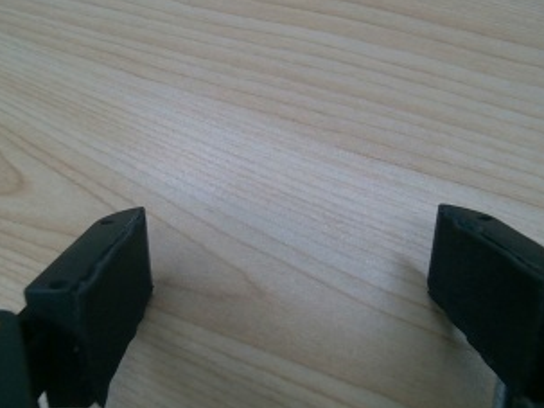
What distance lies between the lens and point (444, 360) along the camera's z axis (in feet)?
0.353

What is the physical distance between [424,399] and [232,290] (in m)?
0.059

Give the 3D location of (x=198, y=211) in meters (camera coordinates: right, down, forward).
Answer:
(-0.024, 0.002, 0.127)

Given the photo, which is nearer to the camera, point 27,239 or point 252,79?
point 27,239

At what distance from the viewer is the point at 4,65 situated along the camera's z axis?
6.11 inches

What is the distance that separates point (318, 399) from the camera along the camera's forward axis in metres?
0.103

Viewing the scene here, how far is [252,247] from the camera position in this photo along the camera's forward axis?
122 mm

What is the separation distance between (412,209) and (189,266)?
0.073 m

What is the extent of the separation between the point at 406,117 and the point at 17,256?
0.140m

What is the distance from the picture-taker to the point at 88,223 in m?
0.125

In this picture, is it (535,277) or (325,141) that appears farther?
(325,141)

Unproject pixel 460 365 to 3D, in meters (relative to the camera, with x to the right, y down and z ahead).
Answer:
(0.051, 0.044, 0.107)

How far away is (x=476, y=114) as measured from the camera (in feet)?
0.474

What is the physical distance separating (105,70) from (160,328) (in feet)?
0.346

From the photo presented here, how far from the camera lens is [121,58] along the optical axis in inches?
6.17

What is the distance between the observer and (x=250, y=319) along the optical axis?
112mm

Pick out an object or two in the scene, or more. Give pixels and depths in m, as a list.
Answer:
- desk (282, 121): 0.144 m

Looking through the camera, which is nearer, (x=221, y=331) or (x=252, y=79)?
(x=221, y=331)
